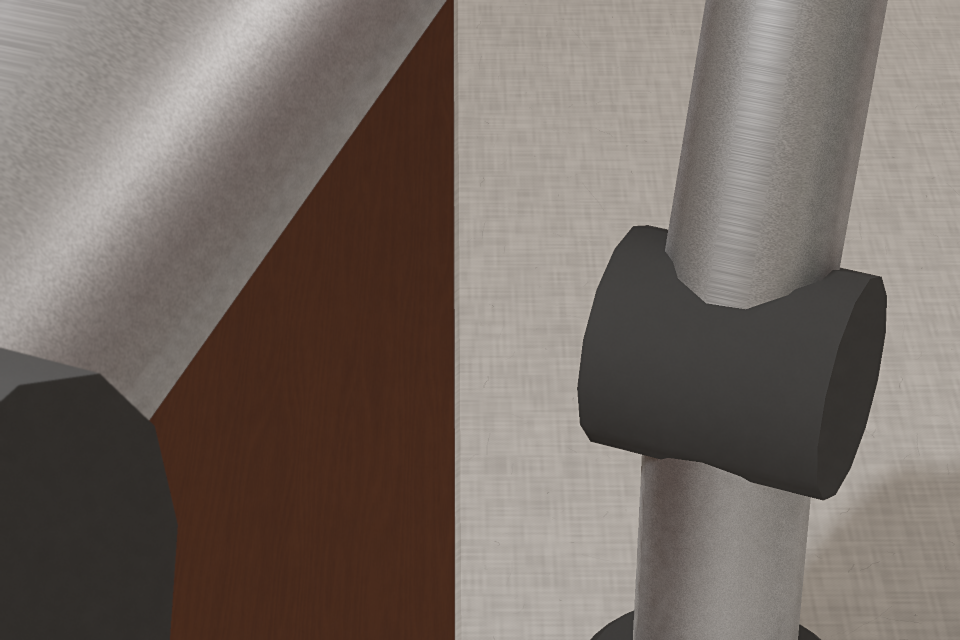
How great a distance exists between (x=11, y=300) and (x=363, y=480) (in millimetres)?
1901

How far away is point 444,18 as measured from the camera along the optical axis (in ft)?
9.608

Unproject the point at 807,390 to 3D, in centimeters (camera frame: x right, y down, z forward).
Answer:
(9.0, 1.9, 71.7)

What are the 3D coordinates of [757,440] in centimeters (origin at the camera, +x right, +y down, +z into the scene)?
(7.7, 3.4, 72.8)

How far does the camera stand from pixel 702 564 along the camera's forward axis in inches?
30.22

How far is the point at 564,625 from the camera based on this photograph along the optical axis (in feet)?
2.940

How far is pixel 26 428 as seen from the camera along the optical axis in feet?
0.784

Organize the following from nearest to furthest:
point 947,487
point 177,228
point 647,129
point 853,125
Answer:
point 177,228 < point 853,125 < point 947,487 < point 647,129

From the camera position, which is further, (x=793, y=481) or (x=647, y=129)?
(x=647, y=129)

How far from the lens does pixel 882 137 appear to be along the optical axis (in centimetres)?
120.4

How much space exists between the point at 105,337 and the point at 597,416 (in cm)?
47.6

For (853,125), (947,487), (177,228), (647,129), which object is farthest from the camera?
(647,129)

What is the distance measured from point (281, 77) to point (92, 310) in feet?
0.161

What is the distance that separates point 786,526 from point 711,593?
3.0cm

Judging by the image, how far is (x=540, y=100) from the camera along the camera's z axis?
1234 mm

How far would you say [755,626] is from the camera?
2.561 feet

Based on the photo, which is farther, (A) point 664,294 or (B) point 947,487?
(B) point 947,487

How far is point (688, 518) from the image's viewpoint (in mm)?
762

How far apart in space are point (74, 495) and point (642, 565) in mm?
548

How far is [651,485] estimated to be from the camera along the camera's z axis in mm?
770

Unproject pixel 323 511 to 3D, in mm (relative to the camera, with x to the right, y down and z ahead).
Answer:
(-128, 156, 2127)

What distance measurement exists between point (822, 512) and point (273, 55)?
0.665 metres
